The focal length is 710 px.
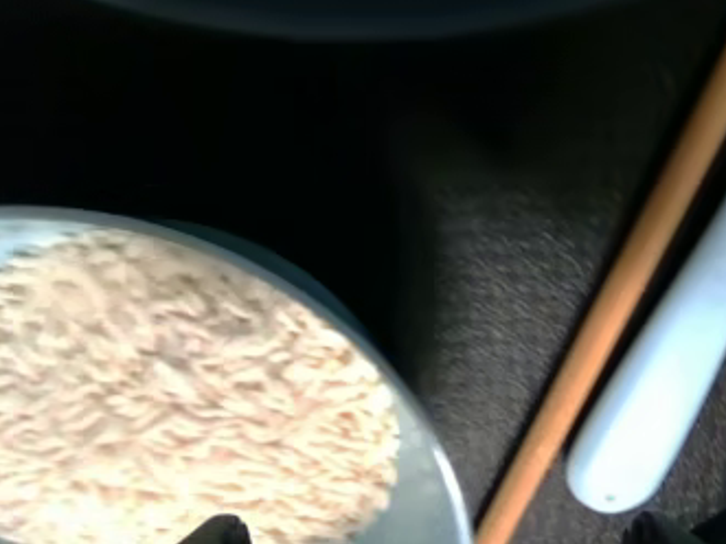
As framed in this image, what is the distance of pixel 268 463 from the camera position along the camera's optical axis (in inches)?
5.53

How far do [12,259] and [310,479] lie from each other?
68 millimetres

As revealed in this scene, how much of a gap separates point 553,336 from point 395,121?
5.5 centimetres

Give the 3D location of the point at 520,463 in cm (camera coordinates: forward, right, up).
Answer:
(15.3, 3.5, -4.2)

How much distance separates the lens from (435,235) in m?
0.142

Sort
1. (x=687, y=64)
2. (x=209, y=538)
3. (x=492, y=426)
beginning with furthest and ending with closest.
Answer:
(x=492, y=426), (x=687, y=64), (x=209, y=538)

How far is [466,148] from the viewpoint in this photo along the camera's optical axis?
5.38 inches

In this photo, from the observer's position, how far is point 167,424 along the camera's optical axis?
0.450 ft

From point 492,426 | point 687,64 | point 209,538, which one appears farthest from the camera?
point 492,426

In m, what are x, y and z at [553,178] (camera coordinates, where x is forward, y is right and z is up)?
(0.137, 0.038, 0.018)

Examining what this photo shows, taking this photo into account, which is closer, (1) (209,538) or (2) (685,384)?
(1) (209,538)

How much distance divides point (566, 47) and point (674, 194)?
0.114 feet

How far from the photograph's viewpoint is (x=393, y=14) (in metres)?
0.086

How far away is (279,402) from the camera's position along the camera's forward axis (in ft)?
0.445

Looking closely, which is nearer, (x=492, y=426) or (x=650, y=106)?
(x=650, y=106)

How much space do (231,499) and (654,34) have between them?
0.121 metres

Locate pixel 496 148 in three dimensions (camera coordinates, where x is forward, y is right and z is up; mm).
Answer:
(136, 26, 24)

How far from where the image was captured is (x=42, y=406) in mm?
137

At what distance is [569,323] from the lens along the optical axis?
5.73 inches

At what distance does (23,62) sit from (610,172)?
11.1 cm

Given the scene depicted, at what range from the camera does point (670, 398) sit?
0.461 ft
